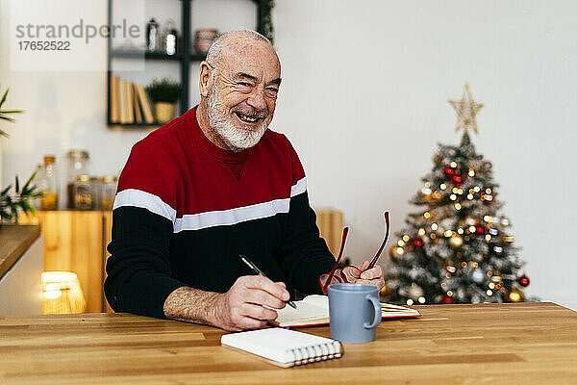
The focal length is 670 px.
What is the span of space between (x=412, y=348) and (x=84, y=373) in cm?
56

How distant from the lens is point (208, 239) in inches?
72.3

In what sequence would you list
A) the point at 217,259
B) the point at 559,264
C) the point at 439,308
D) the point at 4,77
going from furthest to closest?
the point at 559,264 → the point at 4,77 → the point at 217,259 → the point at 439,308

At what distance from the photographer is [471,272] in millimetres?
3451

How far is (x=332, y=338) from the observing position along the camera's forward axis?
4.11ft

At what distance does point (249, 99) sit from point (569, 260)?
3.35 m

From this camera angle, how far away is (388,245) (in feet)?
13.9

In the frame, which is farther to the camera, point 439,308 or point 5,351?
point 439,308

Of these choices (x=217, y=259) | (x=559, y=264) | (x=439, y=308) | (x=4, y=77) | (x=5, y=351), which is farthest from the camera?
(x=559, y=264)

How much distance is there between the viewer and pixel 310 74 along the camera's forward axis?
404cm

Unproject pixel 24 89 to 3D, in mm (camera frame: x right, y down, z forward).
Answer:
(-1467, -575, 3729)

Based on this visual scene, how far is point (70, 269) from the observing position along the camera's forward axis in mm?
3477

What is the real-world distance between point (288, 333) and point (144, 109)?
2755 millimetres

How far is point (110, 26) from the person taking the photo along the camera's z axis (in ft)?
12.3

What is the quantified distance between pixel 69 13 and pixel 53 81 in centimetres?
39

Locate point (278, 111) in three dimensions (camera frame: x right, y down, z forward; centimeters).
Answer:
(-6, -49, 402)

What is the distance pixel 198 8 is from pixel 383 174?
1.49 metres

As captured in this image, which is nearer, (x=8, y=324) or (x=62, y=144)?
(x=8, y=324)

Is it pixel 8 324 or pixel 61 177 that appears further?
pixel 61 177

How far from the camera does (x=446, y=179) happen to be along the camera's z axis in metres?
3.57

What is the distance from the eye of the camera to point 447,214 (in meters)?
3.54

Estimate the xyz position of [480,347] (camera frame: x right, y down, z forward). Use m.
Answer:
(0.35, 0.28, 1.22)

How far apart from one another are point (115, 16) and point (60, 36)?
326 mm
